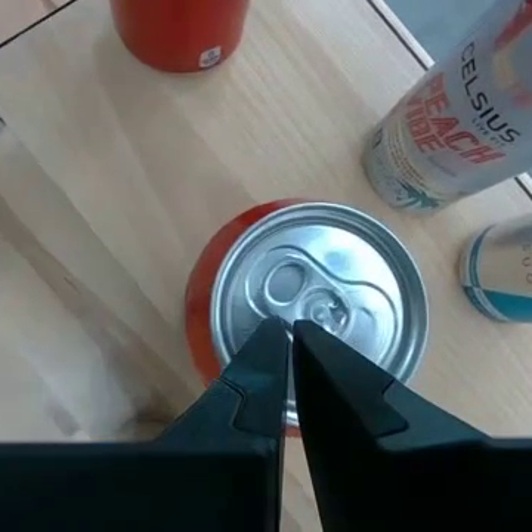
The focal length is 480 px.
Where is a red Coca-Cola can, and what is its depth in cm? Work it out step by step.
Position in the image: (303, 260)
Endpoints: (186, 291), (424, 289)
Size in pixels = √((424 - 186)² + (291 - 289)²) = 238 px
Real size ≈ 6.3 cm
Depth = focal length × real size / size in pixels = 480 × 6.3 / 238 = 12.7 cm
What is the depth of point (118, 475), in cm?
3.4
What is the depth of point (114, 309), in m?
0.270
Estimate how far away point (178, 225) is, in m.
0.236
